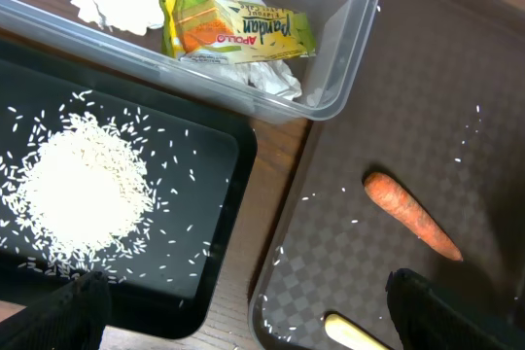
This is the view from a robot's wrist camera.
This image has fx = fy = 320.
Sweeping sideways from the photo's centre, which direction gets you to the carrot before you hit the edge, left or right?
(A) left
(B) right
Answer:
B
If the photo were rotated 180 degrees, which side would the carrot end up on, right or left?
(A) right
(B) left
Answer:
B
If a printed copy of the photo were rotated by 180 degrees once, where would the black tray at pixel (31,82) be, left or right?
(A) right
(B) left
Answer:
A
